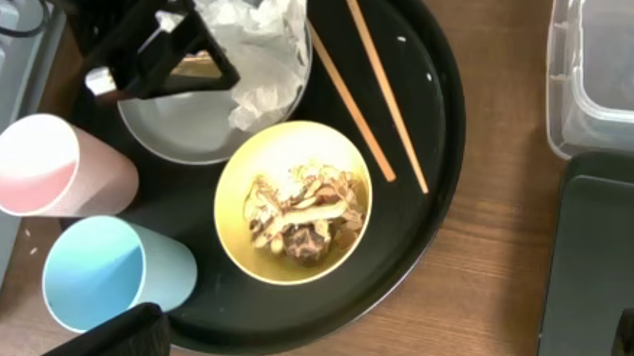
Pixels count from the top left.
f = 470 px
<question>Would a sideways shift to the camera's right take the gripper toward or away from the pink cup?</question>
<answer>Away from.</answer>
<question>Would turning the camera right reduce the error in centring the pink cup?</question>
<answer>No.</answer>
